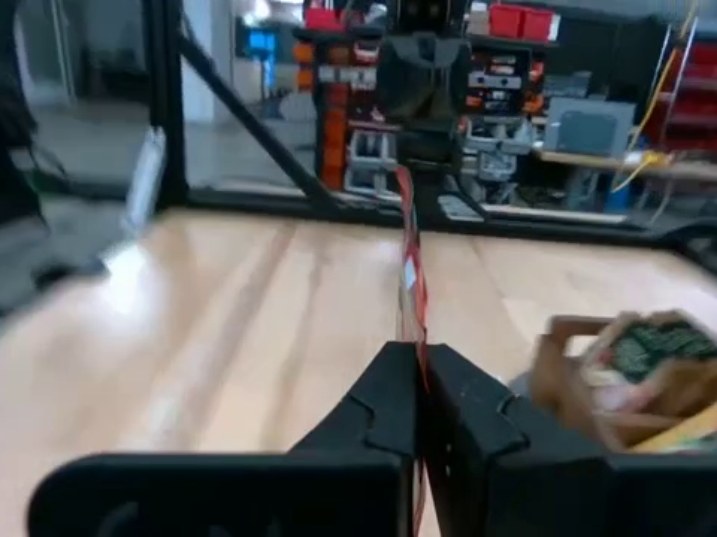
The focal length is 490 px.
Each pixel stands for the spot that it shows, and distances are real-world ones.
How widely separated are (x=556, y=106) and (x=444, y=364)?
7.405 feet

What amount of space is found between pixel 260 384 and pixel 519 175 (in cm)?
204.5

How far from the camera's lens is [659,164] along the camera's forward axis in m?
2.007

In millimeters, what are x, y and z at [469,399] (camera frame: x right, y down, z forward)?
(17, 20, 75)

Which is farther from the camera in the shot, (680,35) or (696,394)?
(680,35)

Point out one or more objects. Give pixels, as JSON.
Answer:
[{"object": "sachet", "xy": [407, 254]}]

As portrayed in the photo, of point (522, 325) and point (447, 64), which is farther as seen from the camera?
point (522, 325)

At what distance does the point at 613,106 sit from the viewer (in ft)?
6.562

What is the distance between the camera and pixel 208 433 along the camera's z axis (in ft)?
0.956

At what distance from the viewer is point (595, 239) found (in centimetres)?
68.5

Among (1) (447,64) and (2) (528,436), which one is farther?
(1) (447,64)

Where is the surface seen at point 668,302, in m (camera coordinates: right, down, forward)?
(0.337, 0.037, 0.521)

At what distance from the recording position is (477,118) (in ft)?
6.684

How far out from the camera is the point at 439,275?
543 millimetres

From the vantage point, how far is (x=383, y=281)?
519 mm

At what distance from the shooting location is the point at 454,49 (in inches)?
15.30

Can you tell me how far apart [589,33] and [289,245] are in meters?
3.551

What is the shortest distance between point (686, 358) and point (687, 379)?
0.011 metres
